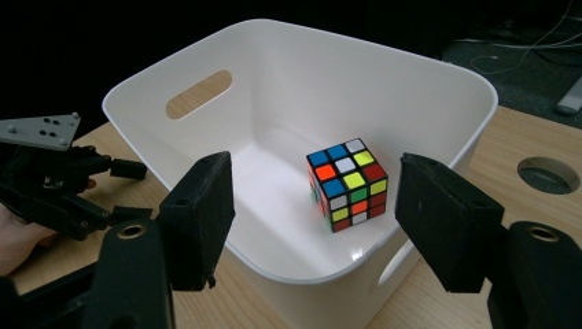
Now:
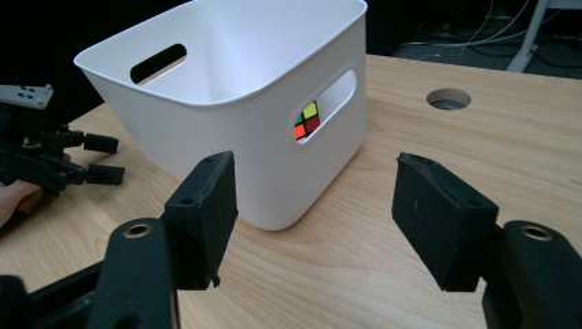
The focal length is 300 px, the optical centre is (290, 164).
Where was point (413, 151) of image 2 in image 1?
hidden
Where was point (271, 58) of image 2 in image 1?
[332, 101]
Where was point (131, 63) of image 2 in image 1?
[167, 98]
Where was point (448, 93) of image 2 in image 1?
[544, 163]
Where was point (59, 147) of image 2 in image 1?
[84, 175]
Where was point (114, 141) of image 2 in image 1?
[143, 168]
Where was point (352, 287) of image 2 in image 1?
out of view
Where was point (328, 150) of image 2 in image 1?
[406, 265]
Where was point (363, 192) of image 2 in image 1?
[435, 304]
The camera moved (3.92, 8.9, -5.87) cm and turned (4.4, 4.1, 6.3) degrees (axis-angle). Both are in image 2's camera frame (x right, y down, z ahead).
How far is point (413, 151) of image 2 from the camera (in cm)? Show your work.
In image 1: hidden, so can't triangulate
Estimated depth ≈ 31.8 cm
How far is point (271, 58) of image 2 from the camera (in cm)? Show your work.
In image 1: (332, 101)
Lens distortion: small
Without the rotation = (332, 101) rotated by (-4.4, -4.1, -6.3) degrees = (304, 122)
Disparity in y = 122 - 58 = 64 px
Pixels from centre = 122 - 164 = -42 px
Depth = (focal length × move down - pixels from centre × move ahead) / disparity = (300 × 8.9 - (-42) × (-5.87)) / 64 = (2670 - 246.54) / 64 = 2423.46 / 64 = 37.9 cm
